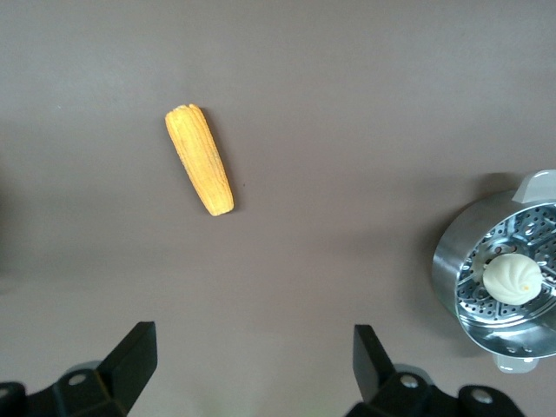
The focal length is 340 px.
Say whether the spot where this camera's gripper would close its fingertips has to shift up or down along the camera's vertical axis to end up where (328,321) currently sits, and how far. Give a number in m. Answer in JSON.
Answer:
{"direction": "down", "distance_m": 0.127}

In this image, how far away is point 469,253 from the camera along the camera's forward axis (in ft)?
1.446

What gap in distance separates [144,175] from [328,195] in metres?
0.274

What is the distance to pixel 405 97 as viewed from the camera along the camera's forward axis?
465 millimetres

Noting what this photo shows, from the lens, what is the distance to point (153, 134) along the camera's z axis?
47.9 centimetres

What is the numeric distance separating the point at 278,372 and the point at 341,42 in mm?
538

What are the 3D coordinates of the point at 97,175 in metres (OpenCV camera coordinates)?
(-0.271, -0.052, 0.495)

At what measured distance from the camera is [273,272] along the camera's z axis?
53.7 centimetres

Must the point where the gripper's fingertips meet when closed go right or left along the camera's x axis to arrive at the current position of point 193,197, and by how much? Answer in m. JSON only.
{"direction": "left", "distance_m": 0.120}

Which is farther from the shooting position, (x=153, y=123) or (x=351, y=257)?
(x=351, y=257)

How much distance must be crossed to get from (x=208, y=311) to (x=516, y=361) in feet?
1.661

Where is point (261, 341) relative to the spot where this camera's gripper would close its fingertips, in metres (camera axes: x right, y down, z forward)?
(-0.022, 0.166, 0.410)

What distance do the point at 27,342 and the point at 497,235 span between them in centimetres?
79.8

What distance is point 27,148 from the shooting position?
485 mm

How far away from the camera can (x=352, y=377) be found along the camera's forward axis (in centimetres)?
59.6

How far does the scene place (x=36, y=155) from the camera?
48.7 centimetres

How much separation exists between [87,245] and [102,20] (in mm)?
326

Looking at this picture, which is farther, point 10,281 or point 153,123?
point 10,281

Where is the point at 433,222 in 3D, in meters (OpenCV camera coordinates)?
(0.236, 0.020, 0.515)

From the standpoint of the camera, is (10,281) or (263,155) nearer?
(263,155)

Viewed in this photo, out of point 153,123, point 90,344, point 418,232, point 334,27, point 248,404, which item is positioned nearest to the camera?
point 334,27

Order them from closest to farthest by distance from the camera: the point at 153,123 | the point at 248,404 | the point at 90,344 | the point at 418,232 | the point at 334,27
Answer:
the point at 334,27, the point at 153,123, the point at 418,232, the point at 90,344, the point at 248,404

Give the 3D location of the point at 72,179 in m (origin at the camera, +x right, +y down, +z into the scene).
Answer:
(-0.309, -0.045, 0.497)

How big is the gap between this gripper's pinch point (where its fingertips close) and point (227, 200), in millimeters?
323

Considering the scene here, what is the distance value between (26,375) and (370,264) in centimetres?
63.3

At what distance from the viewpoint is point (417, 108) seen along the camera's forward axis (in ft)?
1.537

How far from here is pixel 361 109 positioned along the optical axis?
46.9 cm
